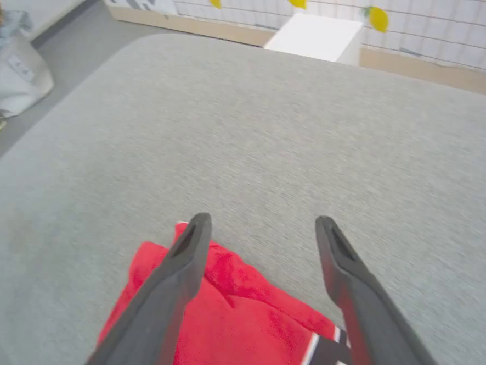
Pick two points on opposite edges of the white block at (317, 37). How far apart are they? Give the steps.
Actual size: about 24.9 cm
Endpoints: (277, 32), (361, 43)
Size in the image = sqrt((361 - 277)^2 + (43 - 32)^2) = 85 px
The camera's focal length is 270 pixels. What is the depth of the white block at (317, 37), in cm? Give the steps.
Depth = focal length * actual size / size in the image = 270 * 24.9 / 85 = 79.1 cm
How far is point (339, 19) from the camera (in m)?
0.767
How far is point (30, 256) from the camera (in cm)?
30.2
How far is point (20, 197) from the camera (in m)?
0.357
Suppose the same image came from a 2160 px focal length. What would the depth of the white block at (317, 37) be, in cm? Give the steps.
Depth = focal length * actual size / size in the image = 2160 * 24.9 / 85 = 632.8 cm
